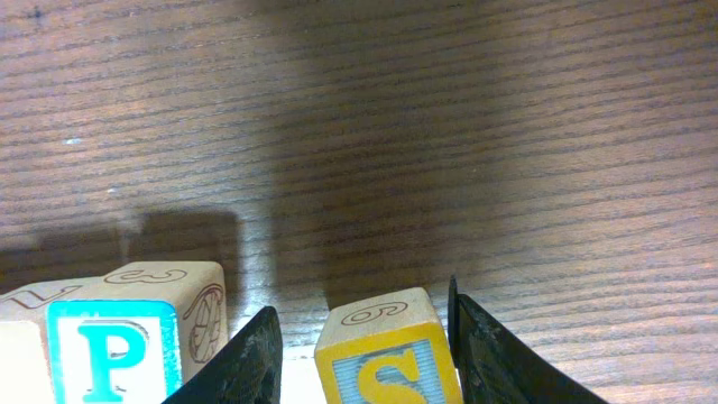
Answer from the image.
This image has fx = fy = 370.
How far across, left or right, is the pale wooden cube located at 26,385 from the jaws, in cm? Round it. -> left by 7
